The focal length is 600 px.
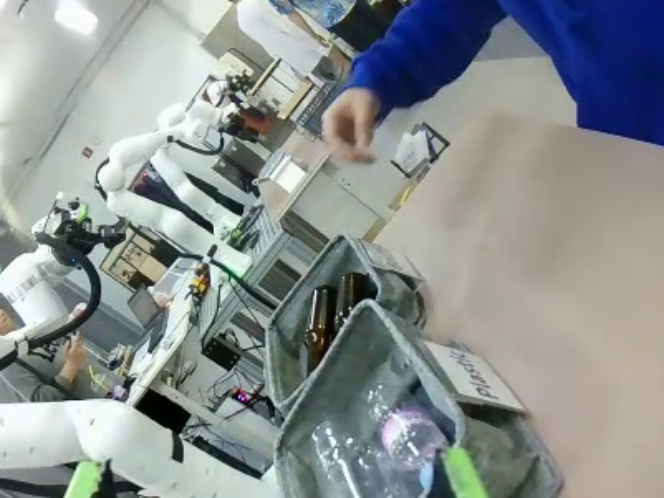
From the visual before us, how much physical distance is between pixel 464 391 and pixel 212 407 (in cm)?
232.6

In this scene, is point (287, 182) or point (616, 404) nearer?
point (616, 404)

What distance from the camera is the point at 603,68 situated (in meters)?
0.612

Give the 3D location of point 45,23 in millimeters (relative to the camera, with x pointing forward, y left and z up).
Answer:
(3509, 1883, 1571)

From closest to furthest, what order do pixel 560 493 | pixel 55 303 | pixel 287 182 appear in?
pixel 560 493, pixel 55 303, pixel 287 182

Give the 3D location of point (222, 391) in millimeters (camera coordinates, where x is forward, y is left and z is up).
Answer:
(2656, 500, -656)

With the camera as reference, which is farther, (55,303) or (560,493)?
(55,303)

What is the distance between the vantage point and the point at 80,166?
5.336m

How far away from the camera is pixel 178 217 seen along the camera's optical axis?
2.341 meters

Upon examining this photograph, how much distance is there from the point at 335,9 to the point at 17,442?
12.876ft

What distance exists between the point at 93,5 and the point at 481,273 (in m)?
4.400

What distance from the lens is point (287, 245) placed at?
2530mm

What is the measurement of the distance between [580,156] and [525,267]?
16.4cm

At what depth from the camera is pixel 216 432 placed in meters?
2.541

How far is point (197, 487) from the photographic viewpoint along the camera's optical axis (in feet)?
3.029

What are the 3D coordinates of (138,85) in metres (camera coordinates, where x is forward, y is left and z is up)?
(5.362, 1.819, 1.604)

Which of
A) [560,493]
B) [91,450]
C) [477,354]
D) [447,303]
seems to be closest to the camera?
[560,493]

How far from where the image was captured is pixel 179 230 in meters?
2.330

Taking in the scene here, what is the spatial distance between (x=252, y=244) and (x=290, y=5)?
2.373 metres

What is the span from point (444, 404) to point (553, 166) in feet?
1.373

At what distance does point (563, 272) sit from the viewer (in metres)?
0.592

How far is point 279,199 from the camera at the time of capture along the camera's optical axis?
2382 millimetres

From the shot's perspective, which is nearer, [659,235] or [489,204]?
[659,235]
